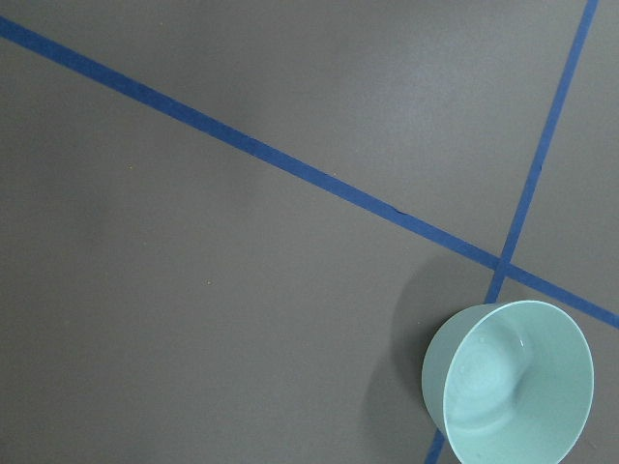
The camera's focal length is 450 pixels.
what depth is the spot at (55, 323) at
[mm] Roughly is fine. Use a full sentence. From the lens, the spot at (55, 323) is about 254 mm away.
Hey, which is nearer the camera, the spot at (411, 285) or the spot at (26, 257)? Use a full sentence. Depth-wise, of the spot at (411, 285) and the spot at (26, 257), the nearer is the spot at (26, 257).
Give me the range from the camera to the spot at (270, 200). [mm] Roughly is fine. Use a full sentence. The camera is separated from the spot at (270, 200) by 286 mm.
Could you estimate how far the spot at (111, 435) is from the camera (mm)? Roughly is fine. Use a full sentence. Seen from the camera, the spot at (111, 435) lies at a depth of 264 mm.
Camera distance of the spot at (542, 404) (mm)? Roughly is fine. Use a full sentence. The image puts the spot at (542, 404) at a depth of 326 mm.
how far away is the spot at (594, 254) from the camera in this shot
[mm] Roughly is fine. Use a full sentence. Looking through the camera, the spot at (594, 254) is about 361 mm away.
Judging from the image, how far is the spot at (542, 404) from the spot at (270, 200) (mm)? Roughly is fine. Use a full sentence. The vector from the spot at (542, 404) to the spot at (270, 200) has a length of 246 mm.
